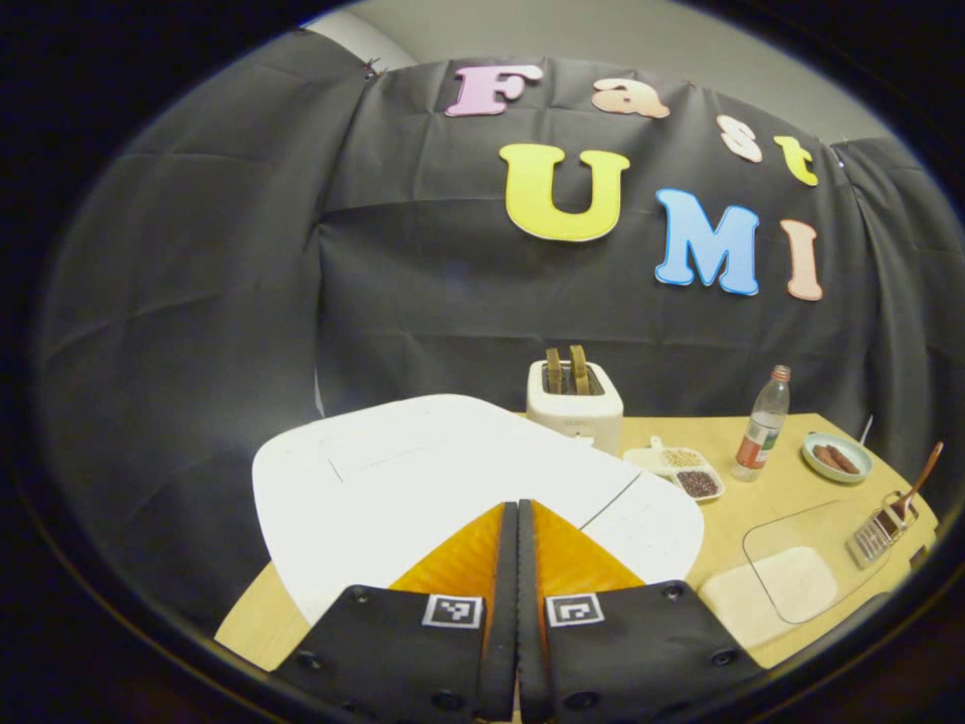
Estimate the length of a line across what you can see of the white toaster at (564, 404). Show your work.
Actual size ≈ 13.1 cm
Edges: (527, 401), (622, 411)
Size in pixels = √((622 - 527)² + (411 - 401)²) = 96 px
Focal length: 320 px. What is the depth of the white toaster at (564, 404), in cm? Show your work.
Depth = focal length · actual size / size in pixels = 320 · 13.1 / 96 = 43.7 cm
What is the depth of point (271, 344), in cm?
64.0
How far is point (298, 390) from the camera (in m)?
0.741
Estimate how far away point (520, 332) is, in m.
0.782
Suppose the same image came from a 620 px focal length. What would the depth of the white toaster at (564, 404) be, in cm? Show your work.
Depth = focal length · actual size / size in pixels = 620 · 13.1 / 96 = 84.6 cm
